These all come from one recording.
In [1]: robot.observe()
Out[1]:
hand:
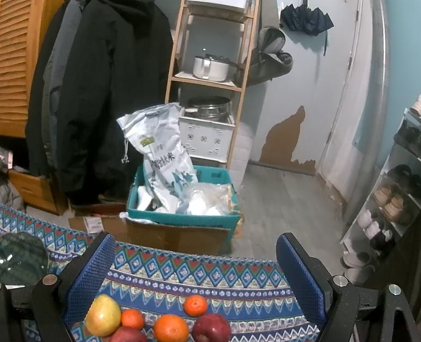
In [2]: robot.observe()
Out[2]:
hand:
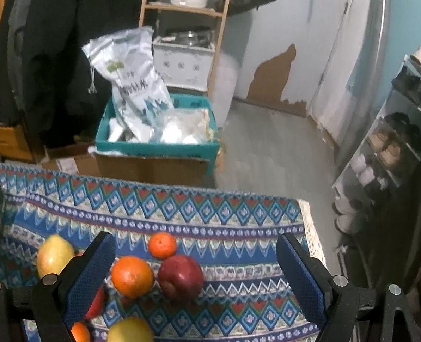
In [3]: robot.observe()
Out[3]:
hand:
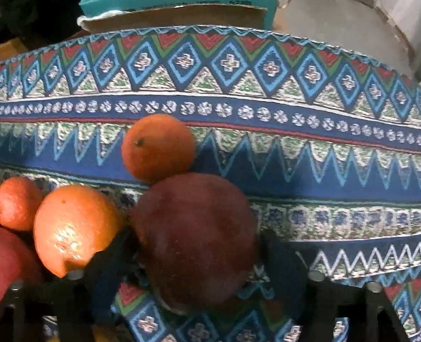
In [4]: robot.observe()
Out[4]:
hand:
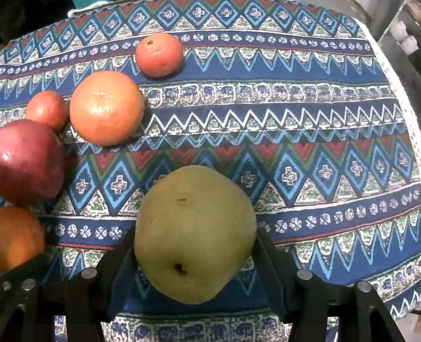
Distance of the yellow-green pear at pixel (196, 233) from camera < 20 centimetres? Yes
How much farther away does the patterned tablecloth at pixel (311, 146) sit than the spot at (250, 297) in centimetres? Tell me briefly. 4.9 centimetres more distance.
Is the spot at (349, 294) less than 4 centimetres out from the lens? No
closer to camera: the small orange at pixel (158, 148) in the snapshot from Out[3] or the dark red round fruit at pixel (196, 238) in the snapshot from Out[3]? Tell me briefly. Going with the dark red round fruit.
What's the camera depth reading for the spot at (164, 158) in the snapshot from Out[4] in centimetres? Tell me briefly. 18.3 centimetres from the camera.
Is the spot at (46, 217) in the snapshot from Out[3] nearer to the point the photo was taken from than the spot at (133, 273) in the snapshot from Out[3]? Yes
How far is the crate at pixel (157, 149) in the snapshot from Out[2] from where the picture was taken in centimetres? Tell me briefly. About 57.8 centimetres.
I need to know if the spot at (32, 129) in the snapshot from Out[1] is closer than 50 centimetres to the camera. No
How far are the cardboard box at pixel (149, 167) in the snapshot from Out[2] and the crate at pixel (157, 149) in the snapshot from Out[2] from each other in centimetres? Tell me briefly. Estimated: 6.9 centimetres.
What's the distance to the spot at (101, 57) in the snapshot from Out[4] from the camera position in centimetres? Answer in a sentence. Its depth is about 21.0 centimetres.
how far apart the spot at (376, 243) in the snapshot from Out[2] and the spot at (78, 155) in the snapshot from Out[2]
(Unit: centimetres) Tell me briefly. 124.4 centimetres
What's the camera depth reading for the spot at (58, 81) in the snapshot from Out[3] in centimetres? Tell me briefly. Around 17.0 centimetres.
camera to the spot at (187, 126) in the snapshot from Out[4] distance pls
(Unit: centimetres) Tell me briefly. Around 19.4 centimetres.
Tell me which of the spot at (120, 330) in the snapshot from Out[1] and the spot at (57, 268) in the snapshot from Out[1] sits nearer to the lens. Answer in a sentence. The spot at (120, 330) in the snapshot from Out[1] sits closer.
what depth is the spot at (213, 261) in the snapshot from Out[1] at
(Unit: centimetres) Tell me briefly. About 47.3 centimetres from the camera.
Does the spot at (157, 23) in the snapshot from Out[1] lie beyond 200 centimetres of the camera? No
